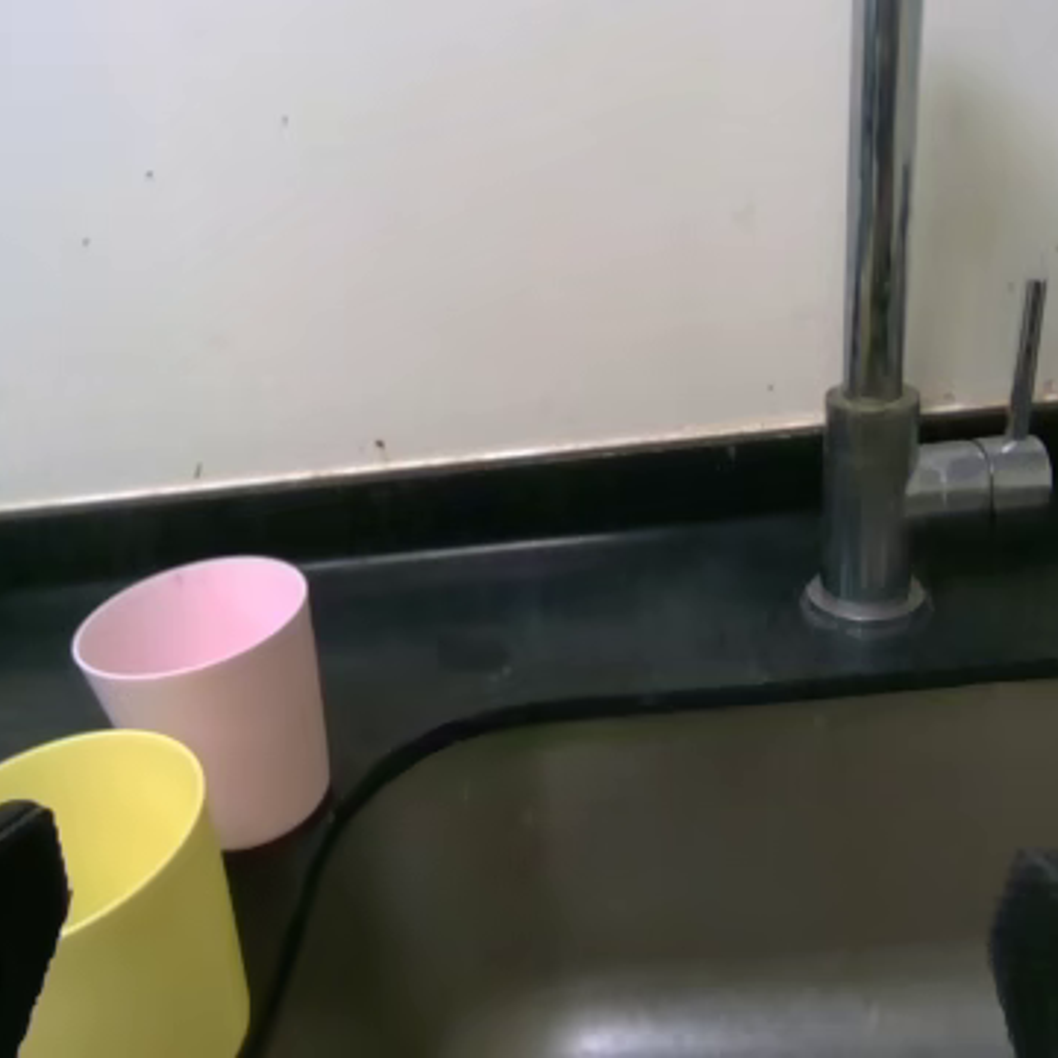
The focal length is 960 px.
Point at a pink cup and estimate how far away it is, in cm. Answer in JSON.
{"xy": [168, 621], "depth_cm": 34.4}
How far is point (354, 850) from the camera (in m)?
0.336
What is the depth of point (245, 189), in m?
0.438
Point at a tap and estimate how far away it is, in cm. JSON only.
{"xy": [894, 480], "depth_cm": 37.4}
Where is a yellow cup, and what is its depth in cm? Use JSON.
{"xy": [142, 985], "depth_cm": 21.2}
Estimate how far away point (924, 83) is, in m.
0.421
